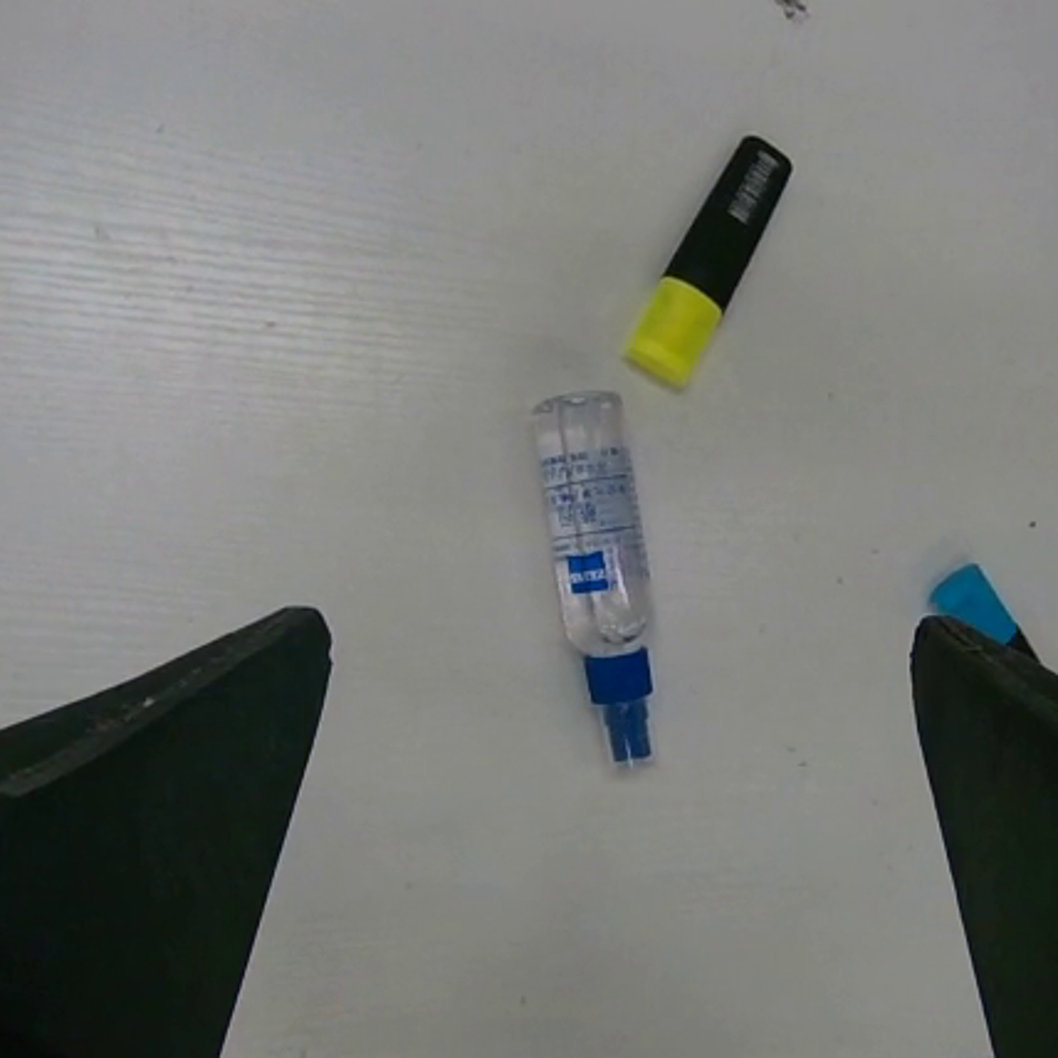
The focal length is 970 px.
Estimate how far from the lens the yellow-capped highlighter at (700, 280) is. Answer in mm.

~360 mm.

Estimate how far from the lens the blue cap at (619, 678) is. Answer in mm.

~329 mm.

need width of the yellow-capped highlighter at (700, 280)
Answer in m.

~0.026 m.

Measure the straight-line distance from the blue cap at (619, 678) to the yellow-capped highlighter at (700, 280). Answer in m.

~0.149 m.

